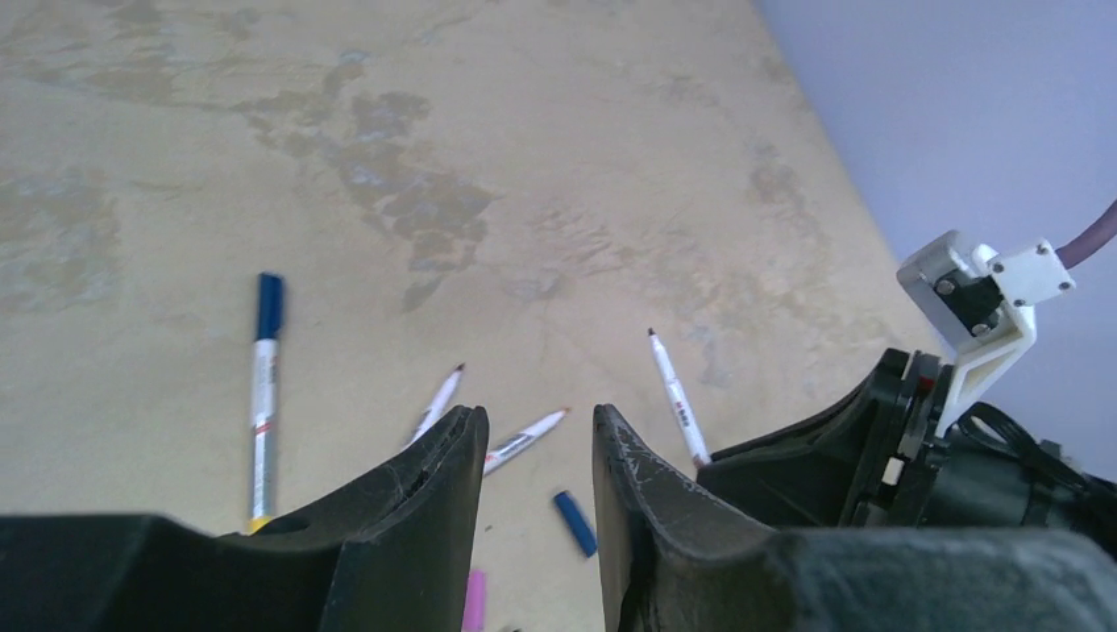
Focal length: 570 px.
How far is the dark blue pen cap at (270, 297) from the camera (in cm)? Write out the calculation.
True size ~ 3.7 cm
Endpoints: (269, 339), (271, 274)
Apparent size = sqrt((271 - 269)**2 + (339 - 274)**2) = 65 px
Distance = focal length * true size / apparent size = 570 * 3.7 / 65 = 32.4 cm
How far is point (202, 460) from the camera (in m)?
0.28
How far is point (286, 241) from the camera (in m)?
0.34
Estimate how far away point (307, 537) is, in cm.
6.3
